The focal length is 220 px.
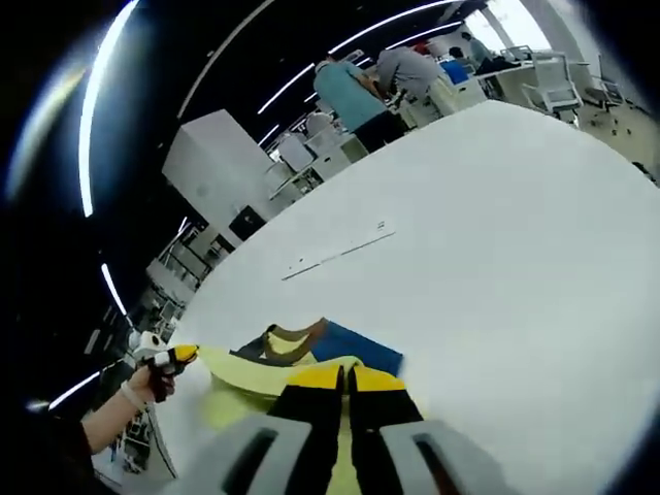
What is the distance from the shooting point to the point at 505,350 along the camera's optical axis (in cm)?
12.0

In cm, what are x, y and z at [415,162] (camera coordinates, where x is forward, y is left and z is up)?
(47.2, -17.7, 24.7)

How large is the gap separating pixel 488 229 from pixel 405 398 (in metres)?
0.21

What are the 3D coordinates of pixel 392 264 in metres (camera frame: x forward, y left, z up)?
(0.279, -0.065, -0.002)

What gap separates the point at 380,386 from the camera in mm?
86

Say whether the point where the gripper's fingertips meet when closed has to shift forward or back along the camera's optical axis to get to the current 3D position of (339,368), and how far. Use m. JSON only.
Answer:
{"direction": "back", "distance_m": 0.028}

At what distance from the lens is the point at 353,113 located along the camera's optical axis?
1.44 metres

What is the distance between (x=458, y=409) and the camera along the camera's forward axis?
4.50 inches

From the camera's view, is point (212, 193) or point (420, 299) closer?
point (420, 299)

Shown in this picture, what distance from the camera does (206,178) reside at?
2359 mm

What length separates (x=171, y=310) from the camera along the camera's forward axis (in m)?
3.49

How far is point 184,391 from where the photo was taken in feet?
1.40

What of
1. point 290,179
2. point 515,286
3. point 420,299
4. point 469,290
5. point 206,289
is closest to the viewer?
point 515,286

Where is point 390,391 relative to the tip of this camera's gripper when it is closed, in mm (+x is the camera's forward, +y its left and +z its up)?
(-47, -9, 0)

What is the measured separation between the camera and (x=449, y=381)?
5.35 inches

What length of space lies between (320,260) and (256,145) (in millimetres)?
3292

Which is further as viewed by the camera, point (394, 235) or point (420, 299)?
point (394, 235)

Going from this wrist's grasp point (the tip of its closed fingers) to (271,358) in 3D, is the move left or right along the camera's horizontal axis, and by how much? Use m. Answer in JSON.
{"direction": "left", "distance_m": 0.114}

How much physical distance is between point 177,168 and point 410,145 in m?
3.26

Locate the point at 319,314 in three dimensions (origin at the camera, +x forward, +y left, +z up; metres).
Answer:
(0.303, 0.033, -0.073)

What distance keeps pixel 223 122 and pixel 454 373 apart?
3693 mm

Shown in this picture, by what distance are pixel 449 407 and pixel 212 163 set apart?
3.04 meters

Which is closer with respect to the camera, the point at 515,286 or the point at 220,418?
the point at 515,286

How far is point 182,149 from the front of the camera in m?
2.06

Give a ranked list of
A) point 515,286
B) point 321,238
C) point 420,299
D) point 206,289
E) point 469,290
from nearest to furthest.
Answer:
1. point 515,286
2. point 469,290
3. point 420,299
4. point 321,238
5. point 206,289

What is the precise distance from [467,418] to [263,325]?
0.37m

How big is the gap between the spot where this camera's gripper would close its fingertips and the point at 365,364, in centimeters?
8.0
